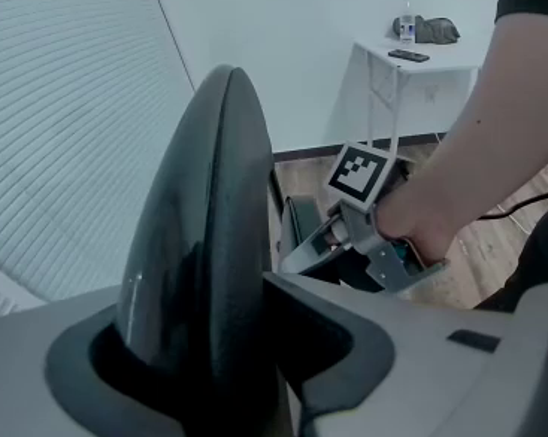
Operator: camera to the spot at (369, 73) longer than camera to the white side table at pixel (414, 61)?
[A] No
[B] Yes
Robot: B
